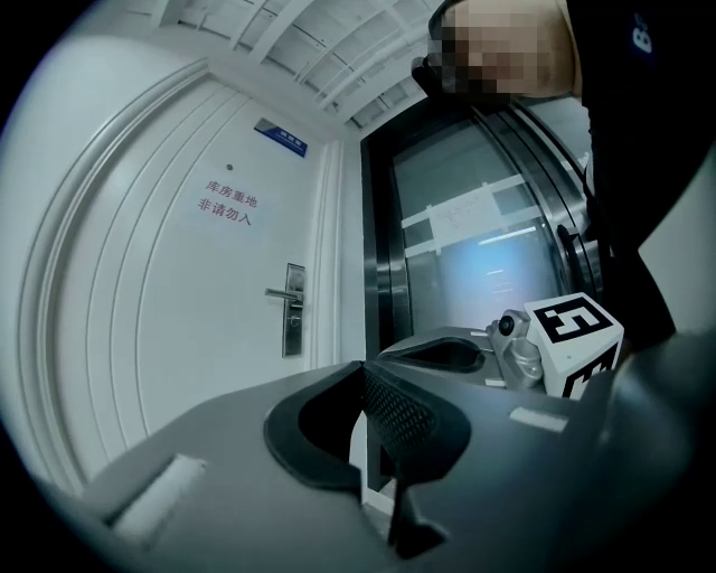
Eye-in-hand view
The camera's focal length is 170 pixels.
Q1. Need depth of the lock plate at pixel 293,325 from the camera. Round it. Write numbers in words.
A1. fifty-five centimetres

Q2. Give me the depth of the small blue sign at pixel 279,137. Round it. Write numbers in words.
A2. sixty-one centimetres

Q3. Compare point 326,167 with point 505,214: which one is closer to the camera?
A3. point 505,214

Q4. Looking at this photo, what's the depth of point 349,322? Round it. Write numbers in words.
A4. seventy-one centimetres

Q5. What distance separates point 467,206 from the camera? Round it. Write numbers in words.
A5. sixty-eight centimetres

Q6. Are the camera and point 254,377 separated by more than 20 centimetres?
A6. yes

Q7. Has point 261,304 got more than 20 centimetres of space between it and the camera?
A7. yes

